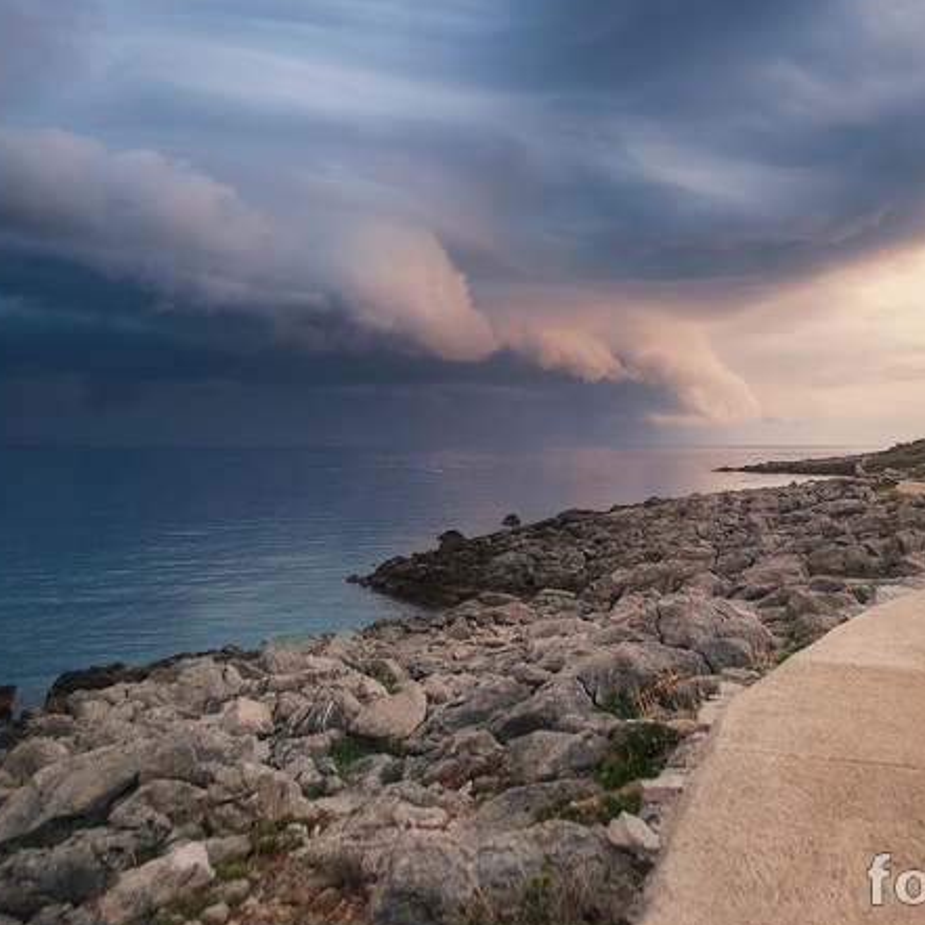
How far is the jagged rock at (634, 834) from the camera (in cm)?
535.5
